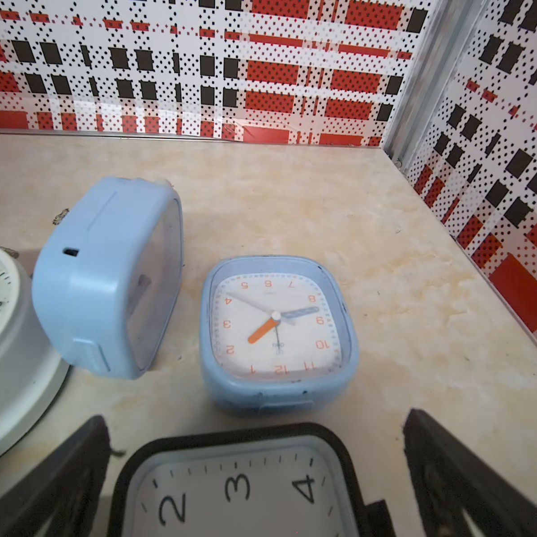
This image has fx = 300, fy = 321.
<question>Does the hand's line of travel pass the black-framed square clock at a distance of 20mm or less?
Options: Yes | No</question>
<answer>No</answer>
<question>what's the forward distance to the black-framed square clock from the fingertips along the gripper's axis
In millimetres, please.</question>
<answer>10mm.</answer>
